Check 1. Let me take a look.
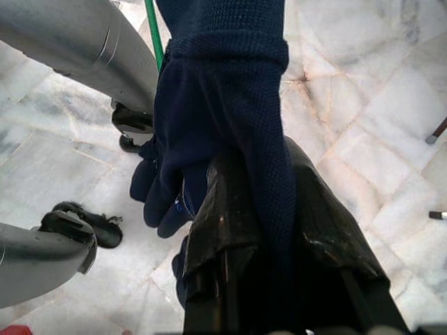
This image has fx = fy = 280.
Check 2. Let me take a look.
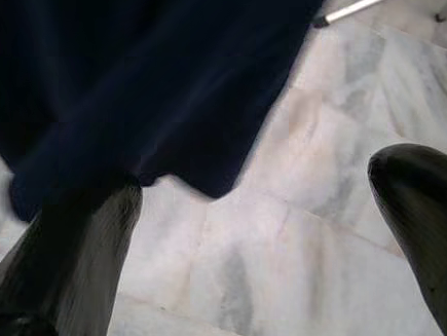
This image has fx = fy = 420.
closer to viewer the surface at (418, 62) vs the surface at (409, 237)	surface at (409, 237)
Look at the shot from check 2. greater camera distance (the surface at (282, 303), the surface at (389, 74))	surface at (389, 74)
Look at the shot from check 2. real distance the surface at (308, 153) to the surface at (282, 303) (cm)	34.8
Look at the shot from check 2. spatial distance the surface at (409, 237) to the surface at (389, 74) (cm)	113.1
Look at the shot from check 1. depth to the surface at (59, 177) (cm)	72.5
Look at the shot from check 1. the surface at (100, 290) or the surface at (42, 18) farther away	surface at (100, 290)
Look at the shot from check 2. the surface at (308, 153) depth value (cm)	99.5
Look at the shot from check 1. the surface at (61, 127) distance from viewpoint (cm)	75.4
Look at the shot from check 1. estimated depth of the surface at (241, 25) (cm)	6.0
